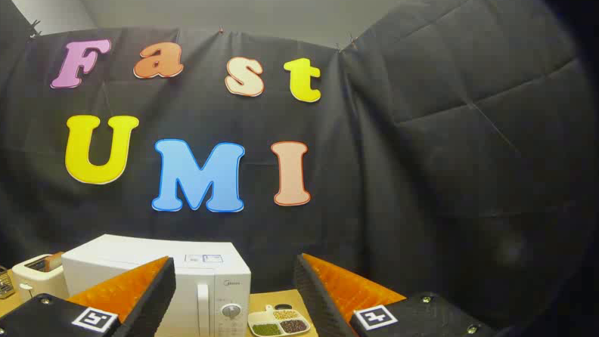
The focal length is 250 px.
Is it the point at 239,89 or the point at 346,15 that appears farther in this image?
the point at 346,15

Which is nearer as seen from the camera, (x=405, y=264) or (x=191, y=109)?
(x=405, y=264)

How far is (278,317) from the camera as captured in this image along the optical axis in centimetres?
55.1

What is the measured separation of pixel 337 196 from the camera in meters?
1.04

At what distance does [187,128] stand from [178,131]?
0.126ft

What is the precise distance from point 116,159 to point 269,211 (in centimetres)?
63.5

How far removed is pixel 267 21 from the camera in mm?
2099

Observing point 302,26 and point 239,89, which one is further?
point 302,26

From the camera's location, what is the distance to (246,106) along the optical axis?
3.254ft

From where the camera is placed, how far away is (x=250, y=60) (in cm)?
105.2

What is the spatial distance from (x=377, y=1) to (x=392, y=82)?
197.8 centimetres

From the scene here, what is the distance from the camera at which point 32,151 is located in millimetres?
542

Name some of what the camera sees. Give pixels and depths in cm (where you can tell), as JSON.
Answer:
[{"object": "vertical handle", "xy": [203, 310], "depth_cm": 38.4}, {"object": "white toaster", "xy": [38, 273]}]

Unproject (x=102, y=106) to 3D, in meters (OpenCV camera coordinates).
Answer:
(-0.774, -0.290, 0.735)

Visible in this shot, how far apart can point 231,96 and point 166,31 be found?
22.25 inches

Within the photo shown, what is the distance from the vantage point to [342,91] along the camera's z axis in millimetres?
1146

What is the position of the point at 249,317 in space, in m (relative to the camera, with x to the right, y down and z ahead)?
(-0.102, 0.452, 0.532)

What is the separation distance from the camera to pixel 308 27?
221.5 centimetres
